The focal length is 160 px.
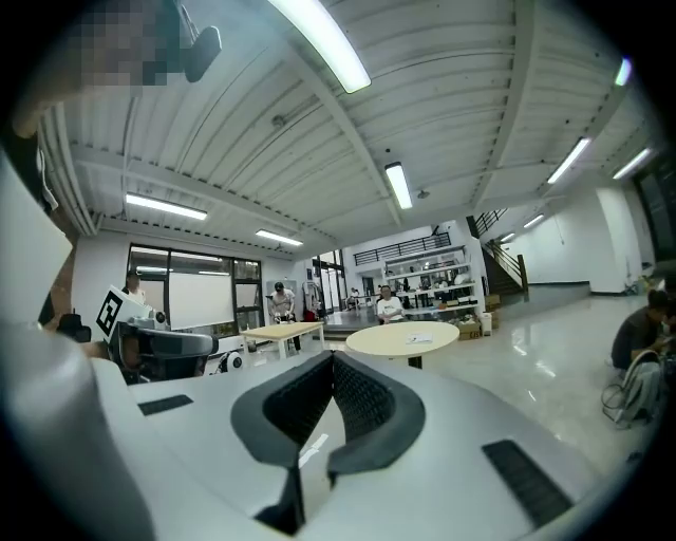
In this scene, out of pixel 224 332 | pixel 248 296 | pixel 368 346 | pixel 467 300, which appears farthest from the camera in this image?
pixel 248 296

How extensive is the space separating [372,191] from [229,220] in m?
2.75

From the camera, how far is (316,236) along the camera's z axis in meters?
3.91

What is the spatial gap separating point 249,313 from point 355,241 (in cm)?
371.5

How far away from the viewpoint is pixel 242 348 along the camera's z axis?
336.8 centimetres

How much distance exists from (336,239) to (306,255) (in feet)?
3.99

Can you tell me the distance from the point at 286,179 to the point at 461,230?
3724 mm

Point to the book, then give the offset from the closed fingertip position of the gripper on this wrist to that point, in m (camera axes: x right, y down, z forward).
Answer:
(418, 339), offset (0.615, 0.431, 0.930)

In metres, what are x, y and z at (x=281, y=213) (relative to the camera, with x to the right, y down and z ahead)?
(-1.039, -1.144, 2.869)

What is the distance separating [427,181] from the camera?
2.27m

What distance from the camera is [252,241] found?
154.10 inches

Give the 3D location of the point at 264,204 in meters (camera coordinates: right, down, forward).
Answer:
(-1.221, -1.189, 2.485)

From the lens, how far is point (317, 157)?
5.585 feet

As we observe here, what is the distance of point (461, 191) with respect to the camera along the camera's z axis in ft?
8.20

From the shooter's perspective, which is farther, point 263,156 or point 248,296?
point 248,296

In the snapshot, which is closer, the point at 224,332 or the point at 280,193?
the point at 280,193

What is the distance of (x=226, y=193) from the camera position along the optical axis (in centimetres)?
192.1

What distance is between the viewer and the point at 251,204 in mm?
2299
